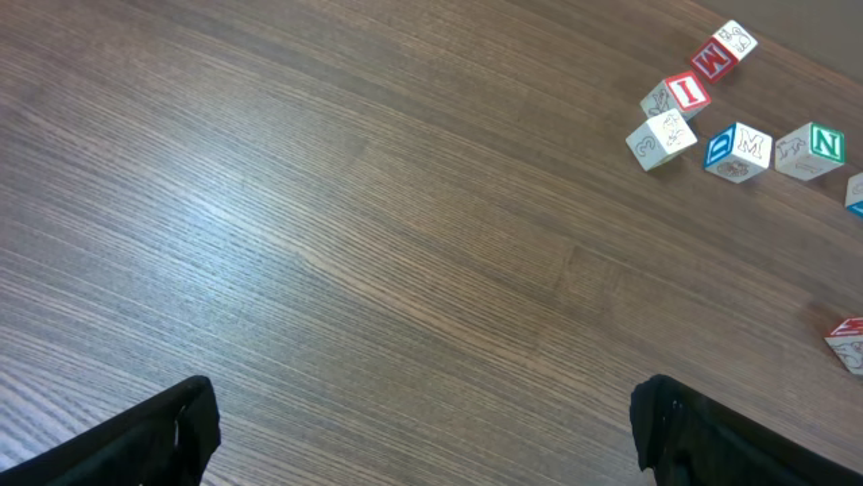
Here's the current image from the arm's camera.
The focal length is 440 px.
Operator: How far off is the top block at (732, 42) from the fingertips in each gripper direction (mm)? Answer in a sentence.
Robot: To bring the fingertips to the top block at (732, 42), the gripper must move 246 millimeters right, 64 millimeters up and 321 millimeters forward.
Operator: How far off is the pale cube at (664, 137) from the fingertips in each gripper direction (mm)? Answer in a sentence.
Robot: To bring the fingertips to the pale cube at (664, 137), the gripper must move 169 millimeters right, 3 millimeters up and 247 millimeters forward.
